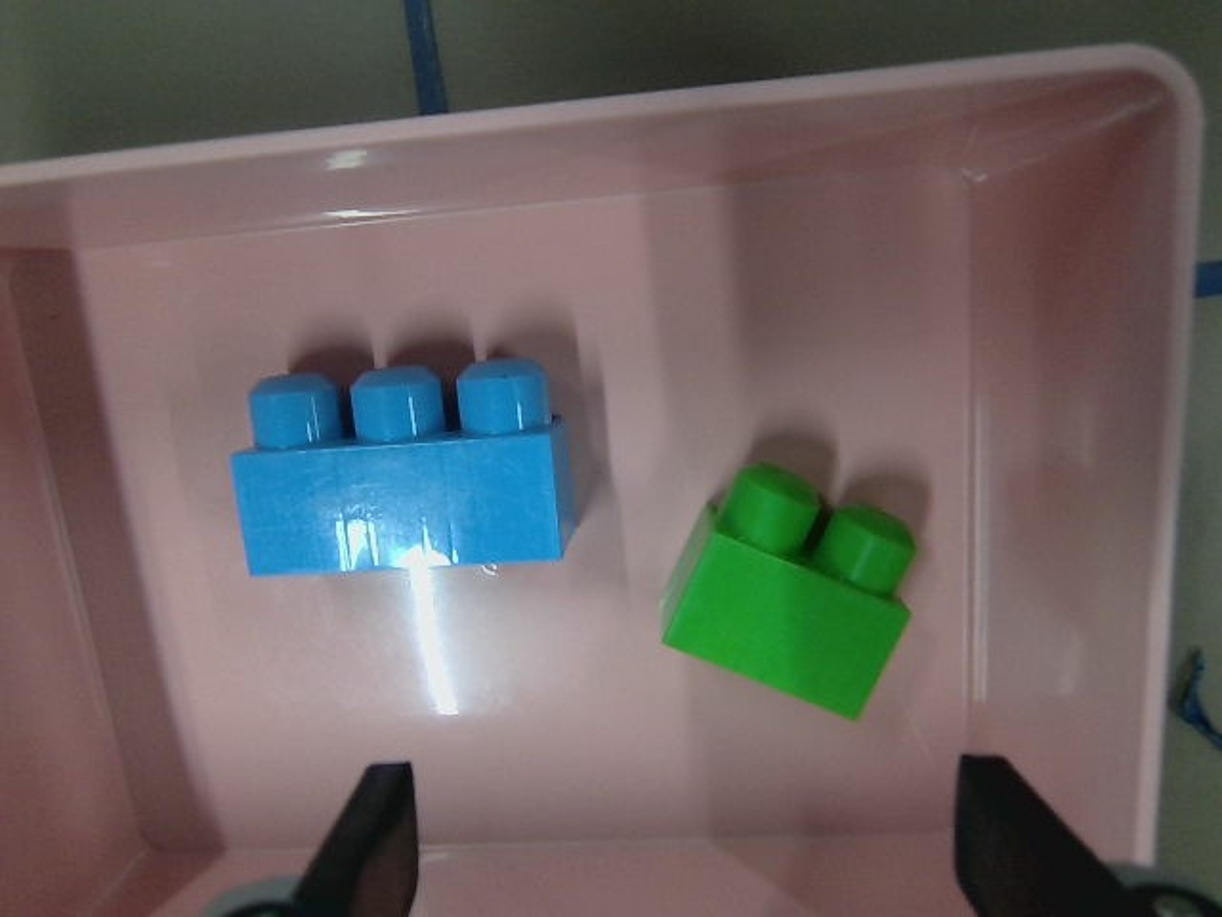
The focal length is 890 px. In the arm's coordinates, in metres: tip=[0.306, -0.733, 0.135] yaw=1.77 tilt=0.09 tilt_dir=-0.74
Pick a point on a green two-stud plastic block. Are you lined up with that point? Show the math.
Green two-stud plastic block: pixel (783, 600)
Spot straight below the gripper: (684, 607)
Offset right in the image ≈ 0.028 m
Offset up in the image ≈ 0.002 m
Image right, in the arm's axes = (cos(yaw), sin(yaw)) = (cos(1.77), sin(1.77)) = (-0.198, 0.980)
Image up, in the arm's axes = (-sin(yaw), cos(yaw)) = (-0.980, -0.198)
Move = offset right × image right + offset up × image up = 0.028 × (-0.198, 0.980) + 0.002 × (-0.980, -0.198) = (-0.008, 0.027) m
Target = tip + move = (0.306, -0.733) + (-0.008, 0.027) = (0.298, -0.706) m
Length of the move = √((-0.008)² + 0.027²) = 0.028 m
Lined up (within 0.02 m)? 0.028 ≥ 0.02, so no
